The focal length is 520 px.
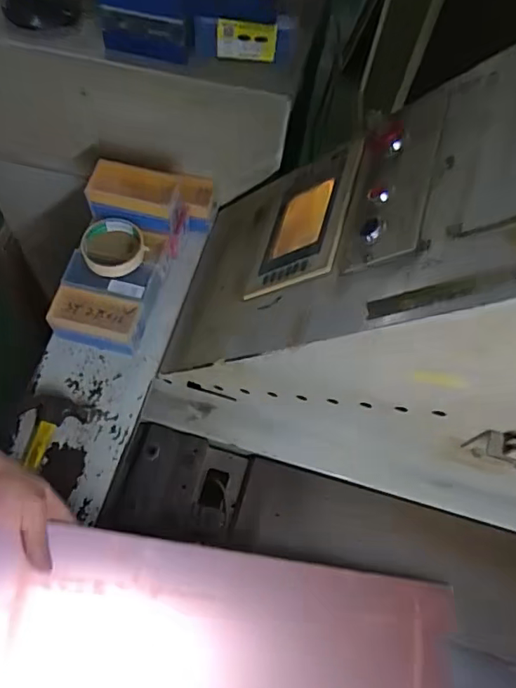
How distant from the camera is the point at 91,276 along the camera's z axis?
2.396 feet

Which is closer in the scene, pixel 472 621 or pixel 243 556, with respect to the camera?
pixel 243 556

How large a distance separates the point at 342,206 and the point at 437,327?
207 millimetres

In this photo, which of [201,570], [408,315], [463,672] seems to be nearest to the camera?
[408,315]

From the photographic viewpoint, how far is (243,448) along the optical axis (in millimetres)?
757

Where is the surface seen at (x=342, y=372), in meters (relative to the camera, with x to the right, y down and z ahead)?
(0.088, 0.035, 0.575)

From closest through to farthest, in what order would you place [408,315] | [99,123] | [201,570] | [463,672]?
[408,315]
[201,570]
[463,672]
[99,123]

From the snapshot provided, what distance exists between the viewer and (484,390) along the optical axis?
1.741 feet

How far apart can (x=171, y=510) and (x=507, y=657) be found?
475mm

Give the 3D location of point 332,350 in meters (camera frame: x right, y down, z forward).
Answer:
(0.073, 0.011, 0.540)

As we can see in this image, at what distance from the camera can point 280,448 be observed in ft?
2.454

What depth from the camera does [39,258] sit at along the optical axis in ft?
4.148

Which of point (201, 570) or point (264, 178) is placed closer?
point (201, 570)

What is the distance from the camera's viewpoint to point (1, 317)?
4.934ft

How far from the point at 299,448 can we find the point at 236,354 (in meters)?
0.207

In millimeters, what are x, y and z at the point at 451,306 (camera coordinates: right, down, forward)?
(150, -25, 433)

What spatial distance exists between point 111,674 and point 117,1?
2.510 feet

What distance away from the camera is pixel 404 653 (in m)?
0.608

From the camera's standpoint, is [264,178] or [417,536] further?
[264,178]

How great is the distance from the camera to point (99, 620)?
0.513 metres

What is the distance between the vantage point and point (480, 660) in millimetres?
652

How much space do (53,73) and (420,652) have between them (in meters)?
0.885

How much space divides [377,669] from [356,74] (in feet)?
6.095
